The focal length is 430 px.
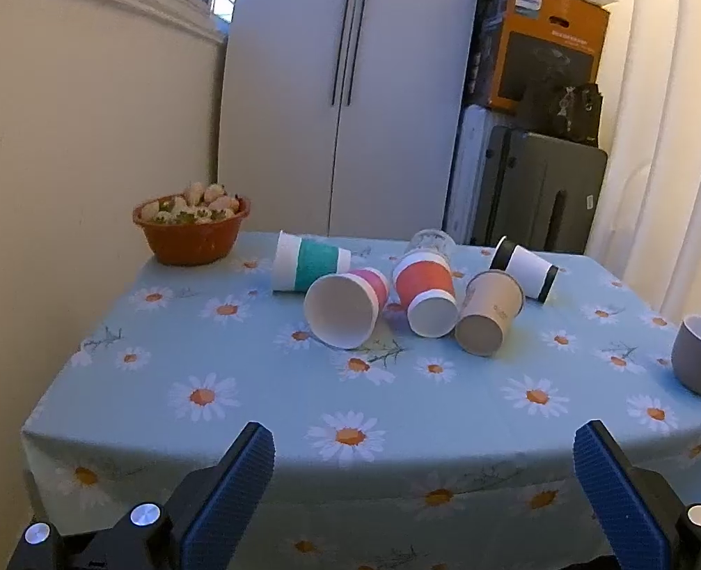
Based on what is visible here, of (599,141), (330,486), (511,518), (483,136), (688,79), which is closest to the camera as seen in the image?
(330,486)

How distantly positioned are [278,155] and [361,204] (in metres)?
0.42

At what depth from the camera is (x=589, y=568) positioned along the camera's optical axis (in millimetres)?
506

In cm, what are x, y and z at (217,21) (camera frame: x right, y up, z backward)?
(-57.4, 104.1, -143.0)

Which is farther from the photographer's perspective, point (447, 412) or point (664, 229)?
point (664, 229)

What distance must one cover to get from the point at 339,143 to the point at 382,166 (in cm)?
20.9

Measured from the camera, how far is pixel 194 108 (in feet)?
4.67

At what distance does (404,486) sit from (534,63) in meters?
1.55

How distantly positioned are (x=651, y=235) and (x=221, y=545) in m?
1.39

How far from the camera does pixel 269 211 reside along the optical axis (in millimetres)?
1844

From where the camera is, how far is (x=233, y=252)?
0.65 meters

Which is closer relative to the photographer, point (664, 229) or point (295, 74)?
point (664, 229)

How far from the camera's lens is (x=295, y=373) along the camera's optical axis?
38.5 centimetres

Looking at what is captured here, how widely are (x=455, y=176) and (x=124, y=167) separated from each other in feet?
4.37

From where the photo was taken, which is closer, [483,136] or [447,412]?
[447,412]

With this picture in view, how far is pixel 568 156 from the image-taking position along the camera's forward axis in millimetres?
1260

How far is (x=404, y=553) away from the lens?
342 millimetres

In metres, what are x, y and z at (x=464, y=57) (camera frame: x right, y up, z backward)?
(0.438, 0.966, -1.585)

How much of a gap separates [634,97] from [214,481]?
1552mm

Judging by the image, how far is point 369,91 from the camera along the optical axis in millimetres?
1646

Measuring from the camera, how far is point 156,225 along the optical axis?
1.756 ft

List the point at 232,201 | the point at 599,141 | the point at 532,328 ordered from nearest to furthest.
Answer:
the point at 532,328 < the point at 232,201 < the point at 599,141

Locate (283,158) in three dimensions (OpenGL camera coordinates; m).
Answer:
(-0.292, 0.529, -1.750)
